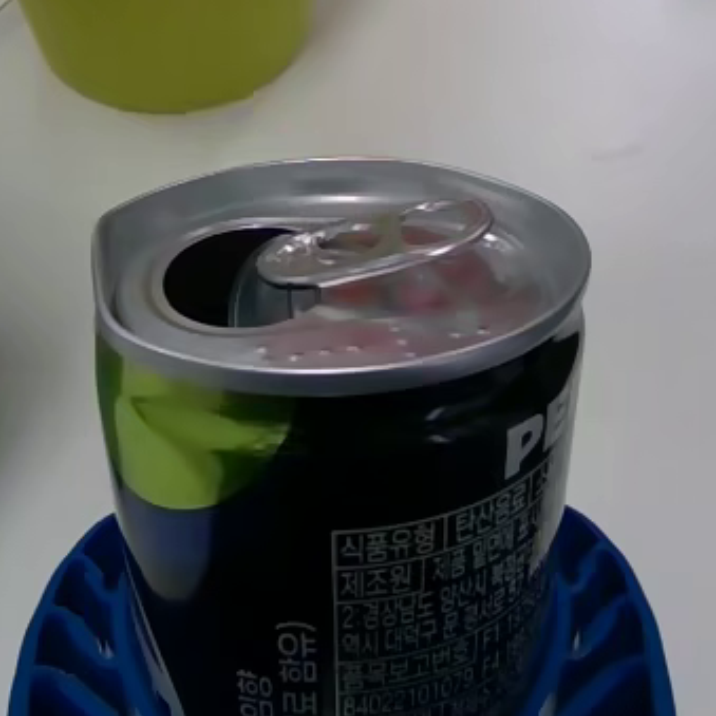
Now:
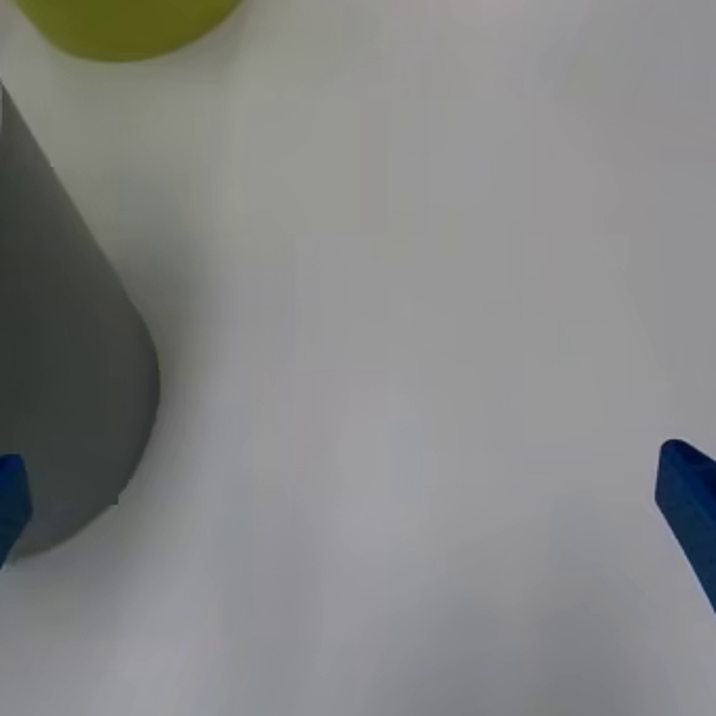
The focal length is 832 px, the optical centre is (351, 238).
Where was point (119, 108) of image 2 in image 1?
[84, 151]
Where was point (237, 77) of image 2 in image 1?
[224, 162]
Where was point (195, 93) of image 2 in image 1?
[171, 164]
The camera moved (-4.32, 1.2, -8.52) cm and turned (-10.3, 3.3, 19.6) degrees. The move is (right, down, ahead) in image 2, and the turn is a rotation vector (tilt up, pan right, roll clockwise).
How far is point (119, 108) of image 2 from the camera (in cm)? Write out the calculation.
Match in image 1: (84, 151)
Lens distortion: small
Without the rotation = (84, 151) rotated by (10.3, -3.3, -19.6) degrees = (-17, 104)
Disparity in x = -17 - 119 = -136 px
Pixels from centre = -17 - 351 = -368 px
Depth = (focal length * move right - pixels from centre * move ahead) / disparity = (832 * (-4.32) - (-368) * (-8.52)) / (-136) = (-3594.24 - 3135.36) / (-136) = -6729.6 / (-136) = 49.5 cm
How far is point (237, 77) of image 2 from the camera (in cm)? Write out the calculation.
Match in image 1: (224, 162)
Lens distortion: small
Without the rotation = (224, 162) rotated by (10.3, -3.3, -19.6) degrees = (126, 66)
Disparity in x = 126 - 237 = -111 px
Pixels from centre = 126 - 351 = -225 px
Depth = (focal length * move right - pixels from centre * move ahead) / disparity = (832 * (-4.32) - (-225) * (-8.52)) / (-111) = (-3594.24 - 1917) / (-111) = -5511.24 / (-111) = 49.7 cm
